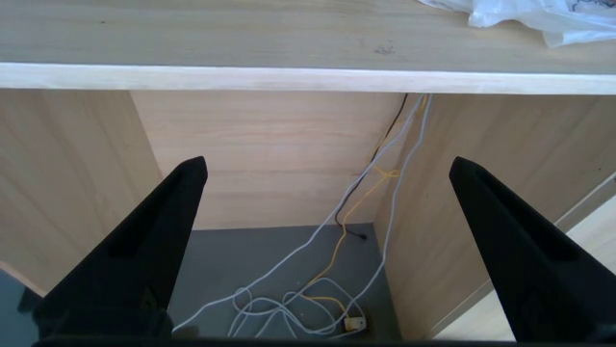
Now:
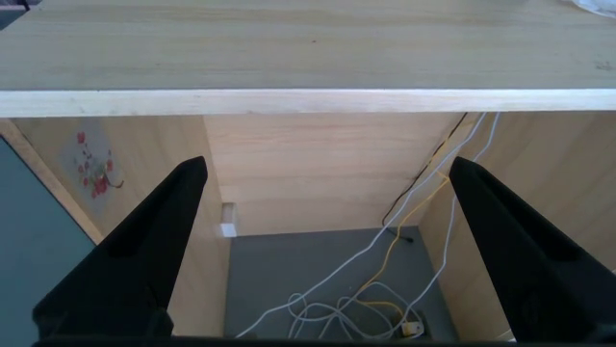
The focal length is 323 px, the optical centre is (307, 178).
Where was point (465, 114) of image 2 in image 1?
[400, 111]
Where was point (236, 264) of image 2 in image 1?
[186, 257]
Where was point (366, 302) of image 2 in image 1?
[311, 297]
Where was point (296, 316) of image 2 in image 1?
[240, 310]
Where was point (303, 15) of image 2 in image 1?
[98, 0]
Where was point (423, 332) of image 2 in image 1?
[366, 327]
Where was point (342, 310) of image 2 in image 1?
[286, 305]
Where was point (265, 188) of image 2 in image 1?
[210, 182]
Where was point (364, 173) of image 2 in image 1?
[308, 168]
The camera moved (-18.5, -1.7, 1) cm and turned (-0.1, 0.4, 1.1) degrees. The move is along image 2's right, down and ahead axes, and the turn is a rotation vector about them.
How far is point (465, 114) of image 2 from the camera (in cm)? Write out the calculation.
In image 1: (400, 111)
Lens distortion: small
Without the rotation = (400, 111) rotated by (0.1, -0.4, -1.1) degrees = (396, 109)
Disparity in x = 396 − 465 = -69 px
Pixels from centre = 396 − 307 = 89 px
Depth = (focal length × move right − pixels from centre × move ahead) / disparity = (323 × (-18.5) − 89 × 1) / (-69) = (-5975.5 − 89) / (-69) = -6064.5 / (-69) = 87.9 cm
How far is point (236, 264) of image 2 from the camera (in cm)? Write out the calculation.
In image 1: (186, 257)
Lens distortion: small
Without the rotation = (186, 257) rotated by (0.1, -0.4, -1.1) degrees = (185, 259)
Disparity in x = 185 − 236 = -51 px
Pixels from centre = 185 − 307 = -122 px
Depth = (focal length × move right − pixels from centre × move ahead) / disparity = (323 × (-18.5) − (-122) × 1) / (-51) = (-5975.5 − (-122)) / (-51) = -5853.5 / (-51) = 114.8 cm
